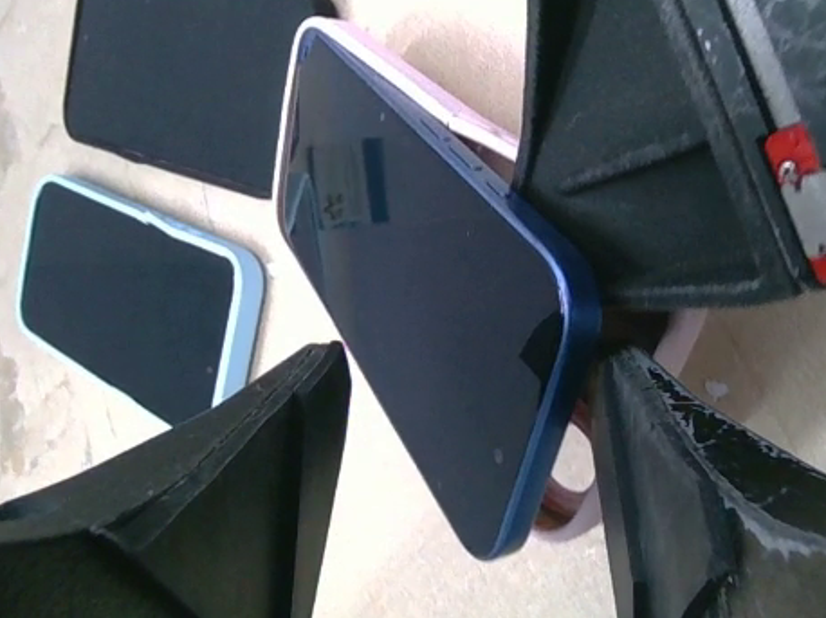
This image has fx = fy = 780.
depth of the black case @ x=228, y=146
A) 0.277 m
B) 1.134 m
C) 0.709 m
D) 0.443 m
A
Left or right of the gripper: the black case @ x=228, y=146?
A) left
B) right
A
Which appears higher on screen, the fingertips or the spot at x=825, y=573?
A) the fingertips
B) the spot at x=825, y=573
A
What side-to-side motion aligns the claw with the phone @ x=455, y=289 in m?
0.004 m to the left.
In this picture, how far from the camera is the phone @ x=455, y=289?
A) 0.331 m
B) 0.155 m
B
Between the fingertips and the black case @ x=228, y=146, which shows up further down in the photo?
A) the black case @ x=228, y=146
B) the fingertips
B
